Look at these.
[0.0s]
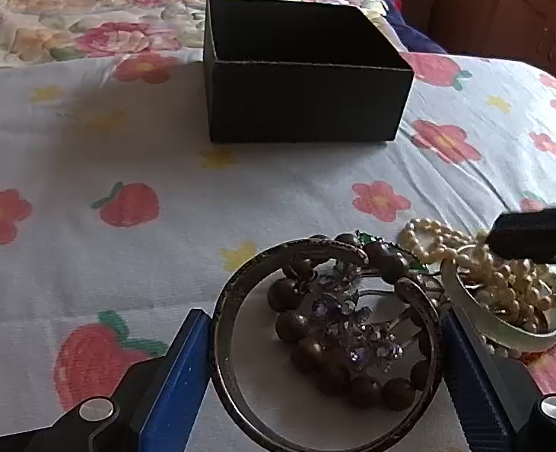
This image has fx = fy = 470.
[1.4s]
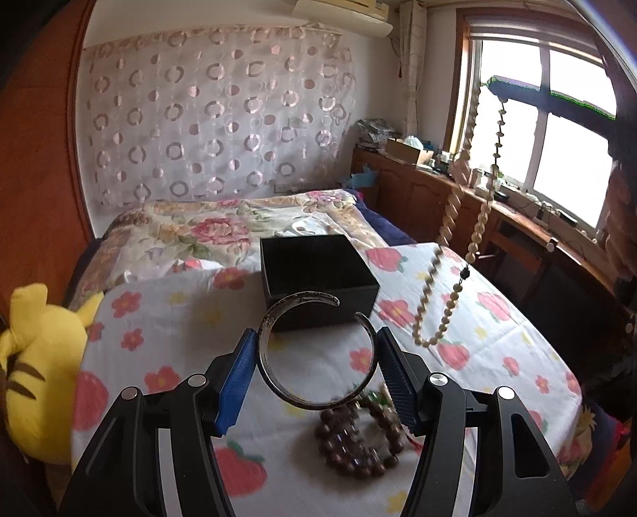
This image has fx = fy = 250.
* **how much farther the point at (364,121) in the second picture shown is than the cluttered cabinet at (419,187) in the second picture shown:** 38.6 cm
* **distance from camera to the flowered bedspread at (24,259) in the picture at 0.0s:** 20.8 cm
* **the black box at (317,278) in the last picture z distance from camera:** 37.2 cm
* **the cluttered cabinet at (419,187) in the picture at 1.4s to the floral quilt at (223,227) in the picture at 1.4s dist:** 130.6 cm
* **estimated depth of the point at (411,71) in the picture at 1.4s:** 146.5 cm
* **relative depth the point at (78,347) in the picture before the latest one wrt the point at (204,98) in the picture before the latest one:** -14.9 cm
